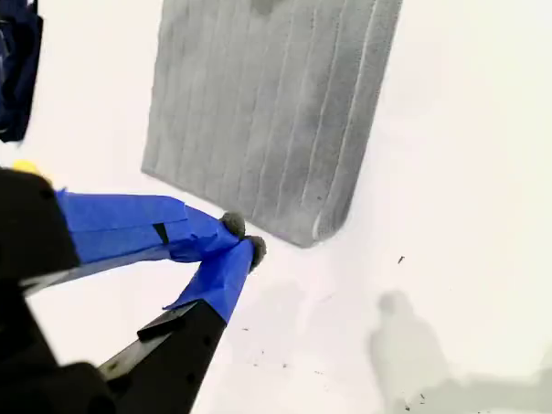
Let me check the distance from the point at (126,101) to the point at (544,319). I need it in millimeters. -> 352 millimeters
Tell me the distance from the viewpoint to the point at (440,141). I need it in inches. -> 8.0 inches
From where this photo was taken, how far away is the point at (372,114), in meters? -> 0.222 meters
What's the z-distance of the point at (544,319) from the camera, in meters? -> 0.181 meters
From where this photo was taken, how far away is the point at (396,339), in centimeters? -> 21.5 centimeters
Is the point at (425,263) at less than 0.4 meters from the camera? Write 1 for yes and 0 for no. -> 1
